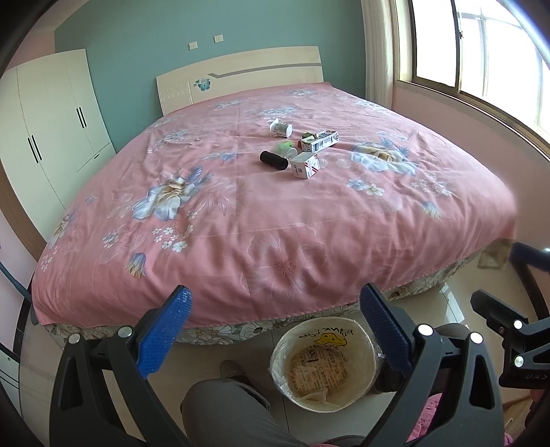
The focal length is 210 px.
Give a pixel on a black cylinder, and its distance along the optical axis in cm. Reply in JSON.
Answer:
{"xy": [273, 160], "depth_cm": 53.8}

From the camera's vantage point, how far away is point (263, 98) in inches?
56.99

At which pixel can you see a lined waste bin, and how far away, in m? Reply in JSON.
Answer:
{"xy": [323, 360], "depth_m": 0.626}

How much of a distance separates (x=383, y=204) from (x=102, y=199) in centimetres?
89.6

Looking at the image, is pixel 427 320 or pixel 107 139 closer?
pixel 427 320

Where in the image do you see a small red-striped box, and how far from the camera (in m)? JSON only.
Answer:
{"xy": [305, 166], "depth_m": 0.459}

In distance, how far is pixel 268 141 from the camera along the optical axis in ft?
2.271

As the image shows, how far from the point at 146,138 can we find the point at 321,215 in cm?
138.8

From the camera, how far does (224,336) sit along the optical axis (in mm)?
440

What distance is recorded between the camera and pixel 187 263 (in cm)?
34.4

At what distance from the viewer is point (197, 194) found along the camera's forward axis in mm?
481

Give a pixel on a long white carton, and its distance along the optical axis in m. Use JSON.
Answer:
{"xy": [319, 141], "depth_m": 0.574}

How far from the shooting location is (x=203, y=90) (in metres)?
1.780

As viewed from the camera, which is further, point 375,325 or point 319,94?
point 319,94

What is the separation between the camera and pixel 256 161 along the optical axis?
1.900 ft

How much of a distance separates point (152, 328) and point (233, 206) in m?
0.368

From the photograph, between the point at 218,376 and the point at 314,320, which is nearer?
the point at 314,320

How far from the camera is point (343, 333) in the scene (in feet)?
1.684

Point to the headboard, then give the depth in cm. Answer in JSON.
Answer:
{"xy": [240, 75], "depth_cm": 174.9}

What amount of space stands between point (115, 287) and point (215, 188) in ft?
1.064

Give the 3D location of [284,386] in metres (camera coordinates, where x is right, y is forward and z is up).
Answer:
(0.014, 0.359, -0.341)

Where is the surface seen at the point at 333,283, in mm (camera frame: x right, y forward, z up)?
(101, 364, -100)

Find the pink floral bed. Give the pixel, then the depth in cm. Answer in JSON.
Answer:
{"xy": [275, 220], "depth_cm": 38.0}
